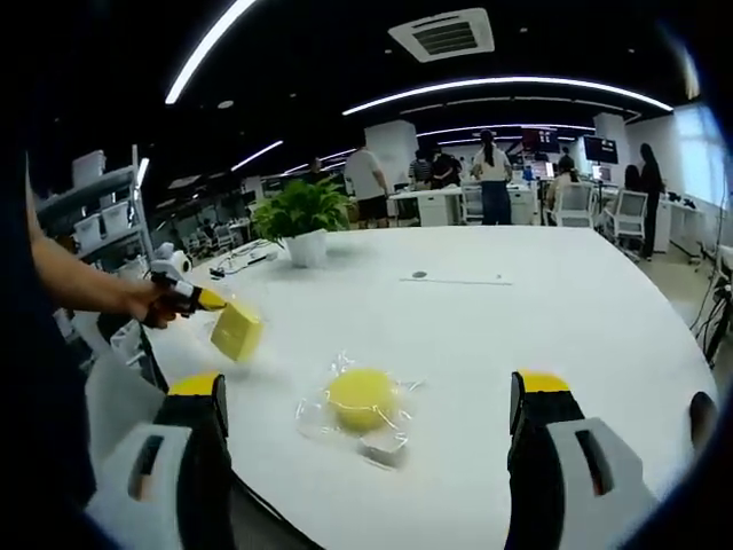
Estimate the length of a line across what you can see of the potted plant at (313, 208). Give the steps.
Real size ≈ 27.3 cm
Endpoints: (285, 242), (333, 185)
Size in the image = sqrt((333 - 285)^2 + (242 - 185)^2) = 75 px
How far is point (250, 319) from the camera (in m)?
0.326
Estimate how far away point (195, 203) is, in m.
4.765
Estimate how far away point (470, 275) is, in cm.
56.7
